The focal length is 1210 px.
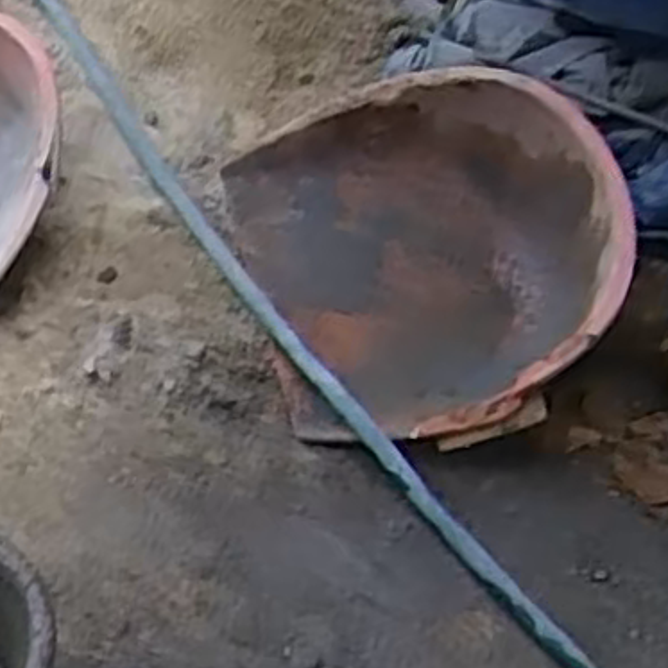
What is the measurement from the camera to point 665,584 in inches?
47.51

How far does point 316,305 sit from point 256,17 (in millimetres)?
442

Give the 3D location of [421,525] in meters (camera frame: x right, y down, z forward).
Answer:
(0.088, 0.192, 1.210)

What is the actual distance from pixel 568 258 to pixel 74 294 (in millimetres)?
558

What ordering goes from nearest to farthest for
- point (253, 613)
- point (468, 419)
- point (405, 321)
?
point (253, 613) < point (468, 419) < point (405, 321)

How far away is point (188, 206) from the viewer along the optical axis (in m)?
1.43

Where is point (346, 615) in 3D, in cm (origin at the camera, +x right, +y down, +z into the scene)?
(1.2, 26.6, 113.5)

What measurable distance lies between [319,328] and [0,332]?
357 millimetres

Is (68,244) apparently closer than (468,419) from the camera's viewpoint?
No

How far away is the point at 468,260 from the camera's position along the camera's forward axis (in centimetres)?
144.5

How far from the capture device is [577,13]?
1.51m

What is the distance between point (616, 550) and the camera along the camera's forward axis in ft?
4.02

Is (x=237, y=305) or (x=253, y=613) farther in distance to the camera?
(x=237, y=305)

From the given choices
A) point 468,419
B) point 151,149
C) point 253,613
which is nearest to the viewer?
point 253,613

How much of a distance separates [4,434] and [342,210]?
18.11 inches

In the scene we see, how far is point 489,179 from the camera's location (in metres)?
1.41

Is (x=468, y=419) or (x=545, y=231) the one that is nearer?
(x=468, y=419)

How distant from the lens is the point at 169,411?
1.26m

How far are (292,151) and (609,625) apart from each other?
649 mm

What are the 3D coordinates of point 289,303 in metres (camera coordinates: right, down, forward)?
(-0.050, -0.034, 1.357)

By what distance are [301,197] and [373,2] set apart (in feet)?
1.01

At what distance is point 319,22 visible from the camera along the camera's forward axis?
5.143ft

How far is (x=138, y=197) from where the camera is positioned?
1458 mm
